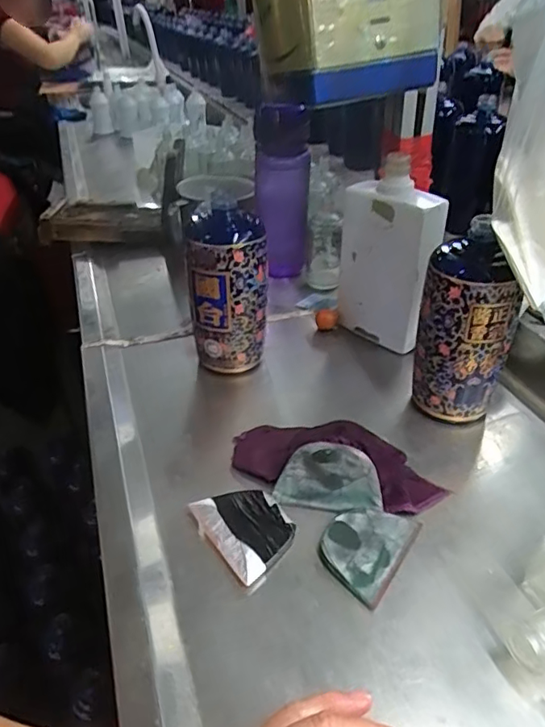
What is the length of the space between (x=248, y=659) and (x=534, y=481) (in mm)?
289

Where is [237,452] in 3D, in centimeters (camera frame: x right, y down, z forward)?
(-3.1, 7.9, 49.6)

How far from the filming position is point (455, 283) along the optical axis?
46.3 centimetres

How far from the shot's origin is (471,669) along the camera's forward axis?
349mm

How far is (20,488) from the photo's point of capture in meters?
1.051

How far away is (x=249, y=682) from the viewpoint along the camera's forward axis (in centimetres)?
33.9

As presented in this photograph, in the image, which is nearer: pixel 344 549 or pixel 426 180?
pixel 344 549

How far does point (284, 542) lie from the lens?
16.45 inches

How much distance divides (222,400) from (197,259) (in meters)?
0.154

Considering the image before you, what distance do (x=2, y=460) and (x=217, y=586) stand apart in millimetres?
866

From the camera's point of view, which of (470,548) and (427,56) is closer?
(470,548)

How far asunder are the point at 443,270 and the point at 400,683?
0.318m

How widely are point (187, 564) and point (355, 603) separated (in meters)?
0.123

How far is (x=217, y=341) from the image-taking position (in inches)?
23.21

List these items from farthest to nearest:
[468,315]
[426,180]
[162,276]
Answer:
[162,276] → [426,180] → [468,315]

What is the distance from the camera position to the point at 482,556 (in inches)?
16.44

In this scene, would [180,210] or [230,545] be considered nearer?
[230,545]

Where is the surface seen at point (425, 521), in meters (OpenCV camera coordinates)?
(0.120, 0.124, 0.439)

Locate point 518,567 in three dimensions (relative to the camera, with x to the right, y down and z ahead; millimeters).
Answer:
(178, 148, 403)

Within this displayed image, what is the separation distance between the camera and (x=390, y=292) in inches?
24.66

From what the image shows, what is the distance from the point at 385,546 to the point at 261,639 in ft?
0.374

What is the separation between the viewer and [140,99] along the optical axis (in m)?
1.533

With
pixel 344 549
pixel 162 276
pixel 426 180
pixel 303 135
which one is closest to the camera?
pixel 344 549
